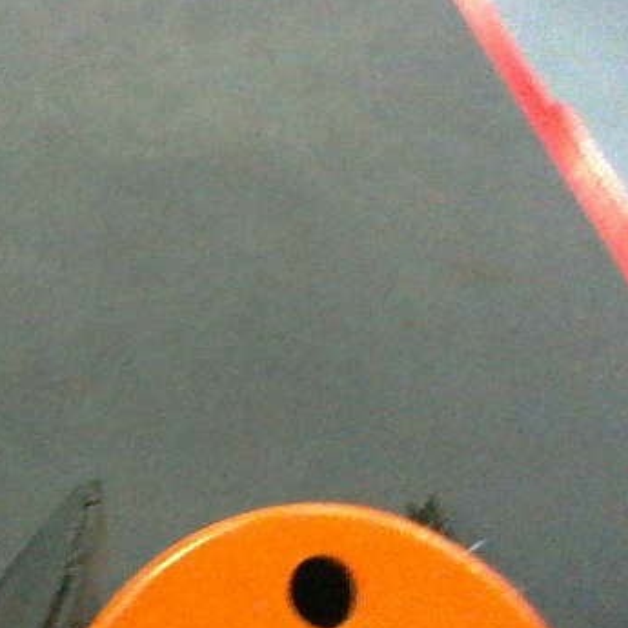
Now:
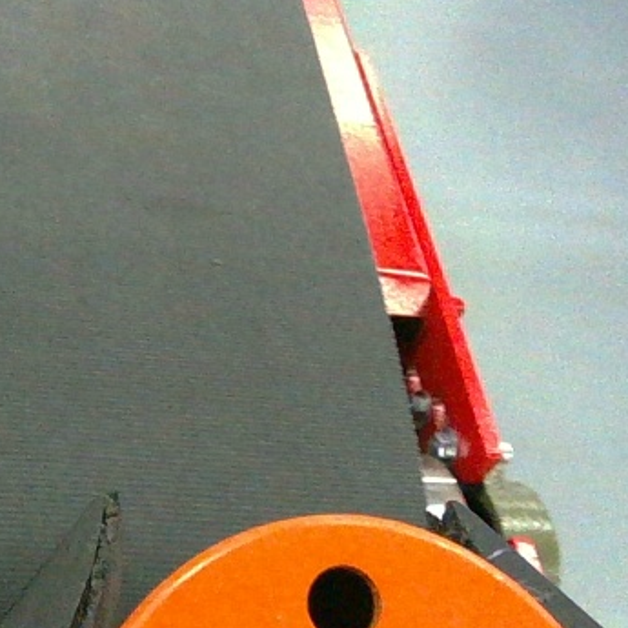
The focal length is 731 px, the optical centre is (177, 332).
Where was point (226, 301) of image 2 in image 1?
[546, 366]
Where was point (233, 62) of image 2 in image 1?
[456, 119]
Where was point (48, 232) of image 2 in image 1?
[368, 300]
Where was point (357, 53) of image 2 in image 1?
[554, 106]
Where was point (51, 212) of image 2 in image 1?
[363, 279]
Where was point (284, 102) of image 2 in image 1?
[515, 160]
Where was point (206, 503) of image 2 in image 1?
[602, 568]
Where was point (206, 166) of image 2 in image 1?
[476, 228]
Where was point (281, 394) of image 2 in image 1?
[625, 457]
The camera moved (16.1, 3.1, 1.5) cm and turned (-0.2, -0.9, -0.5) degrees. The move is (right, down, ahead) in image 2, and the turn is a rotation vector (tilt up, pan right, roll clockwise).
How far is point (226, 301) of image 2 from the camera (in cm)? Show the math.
Match in image 1: (546, 366)
Lens distortion: small
Without the rotation = (546, 366) rotated by (0.2, 0.9, 0.5) degrees = (560, 367)
Shift in x = 560 − 226 = 334 px
Pixels from centre = 560 − 177 = 383 px
Depth = (focal length × move right − pixels from centre × move ahead) / shift = (731 × 16.1 − 383 × 1.5) / 334 = (11769.1 − 574.5) / 334 = 11194.6 / 334 = 33.5 cm
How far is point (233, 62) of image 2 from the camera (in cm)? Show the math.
Match in image 1: (456, 119)
Lens distortion: small
Without the rotation = (456, 119) rotated by (0.2, 0.9, 0.5) degrees = (471, 117)
Shift in x = 471 − 233 = 238 px
Pixels from centre = 471 − 177 = 294 px
Depth = (focal length × move right − pixels from centre × move ahead) / shift = (731 × 16.1 − 294 × 1.5) / 238 = (11769.1 − 441) / 238 = 11328.1 / 238 = 47.6 cm
